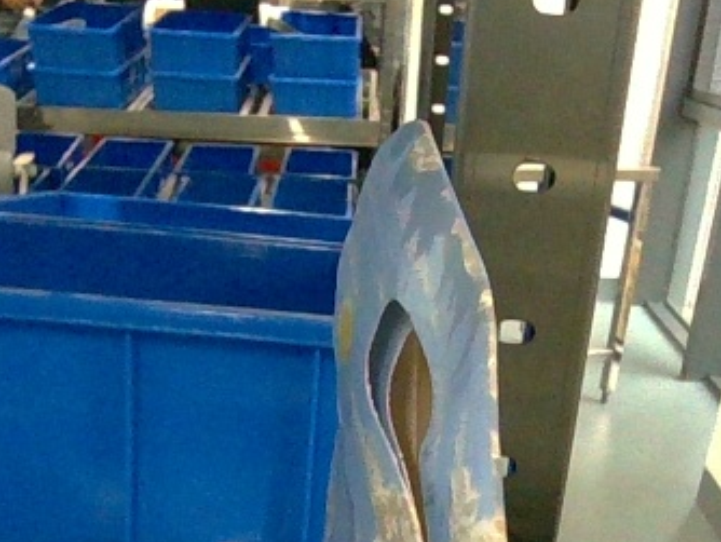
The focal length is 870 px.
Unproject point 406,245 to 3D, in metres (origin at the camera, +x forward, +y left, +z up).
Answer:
(0.121, -0.007, 0.003)

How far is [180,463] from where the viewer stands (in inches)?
17.83

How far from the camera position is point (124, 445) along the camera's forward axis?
449 mm

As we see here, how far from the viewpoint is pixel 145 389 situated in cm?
44.6

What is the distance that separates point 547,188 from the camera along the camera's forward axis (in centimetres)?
26.1

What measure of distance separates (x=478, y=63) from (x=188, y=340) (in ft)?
0.800

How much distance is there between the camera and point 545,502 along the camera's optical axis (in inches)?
11.42

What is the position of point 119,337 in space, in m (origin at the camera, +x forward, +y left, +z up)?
(0.441, 0.123, -0.035)

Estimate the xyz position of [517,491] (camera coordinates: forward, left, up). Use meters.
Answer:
(0.292, -0.055, -0.077)

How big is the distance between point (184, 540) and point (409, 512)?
15.24 inches

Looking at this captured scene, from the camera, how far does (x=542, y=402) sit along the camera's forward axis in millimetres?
282

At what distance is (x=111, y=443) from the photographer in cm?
45.1

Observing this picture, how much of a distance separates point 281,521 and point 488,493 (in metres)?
0.402

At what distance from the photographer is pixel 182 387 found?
1.464ft

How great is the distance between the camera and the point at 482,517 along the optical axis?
2.96 inches
